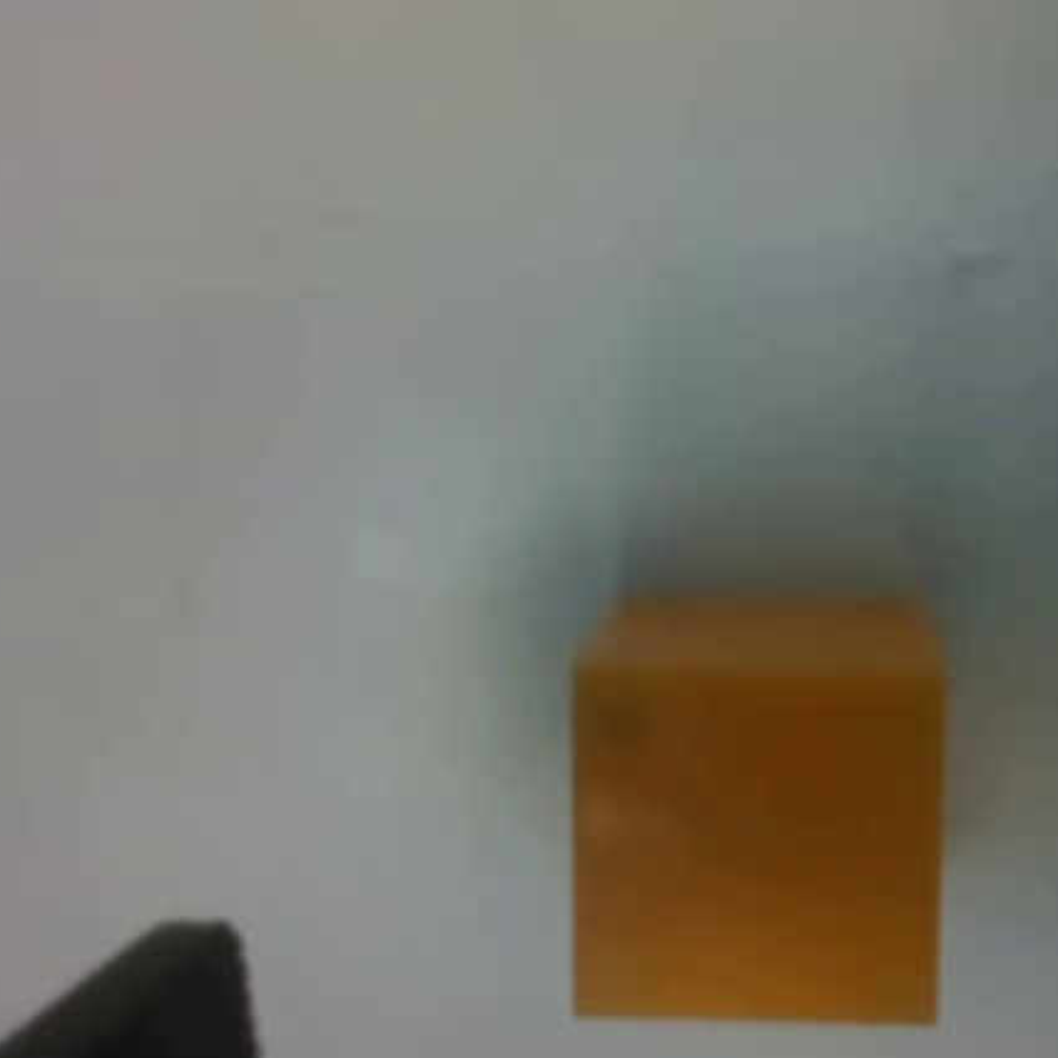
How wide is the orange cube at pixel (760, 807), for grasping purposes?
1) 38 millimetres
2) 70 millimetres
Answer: 1) 38 millimetres
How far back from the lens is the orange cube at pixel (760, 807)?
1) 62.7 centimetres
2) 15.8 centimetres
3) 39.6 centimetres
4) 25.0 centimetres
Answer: 2) 15.8 centimetres
